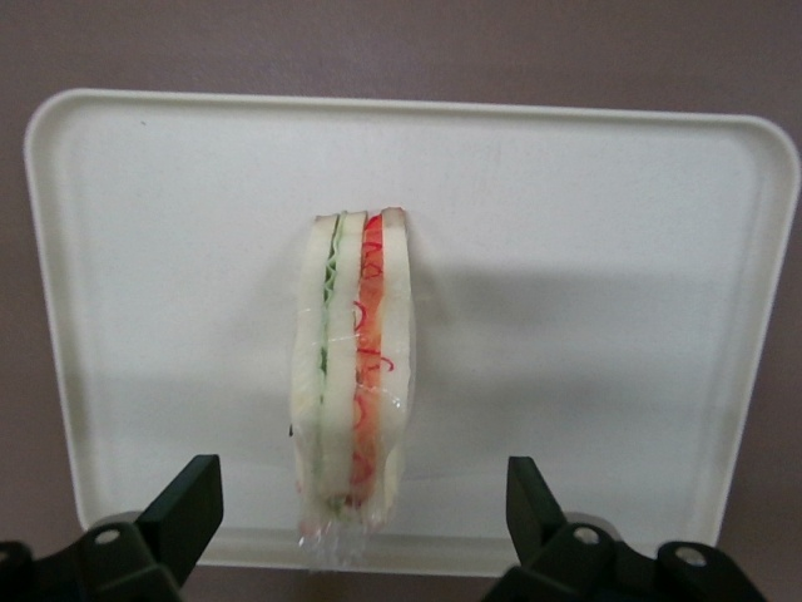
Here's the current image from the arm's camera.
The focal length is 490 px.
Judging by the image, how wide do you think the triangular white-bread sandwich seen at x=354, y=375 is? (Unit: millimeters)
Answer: 50 mm
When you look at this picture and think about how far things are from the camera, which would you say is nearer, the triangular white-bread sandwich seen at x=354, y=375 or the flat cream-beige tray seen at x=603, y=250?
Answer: the triangular white-bread sandwich
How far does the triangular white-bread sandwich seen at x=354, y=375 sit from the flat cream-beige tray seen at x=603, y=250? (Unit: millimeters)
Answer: 149 mm
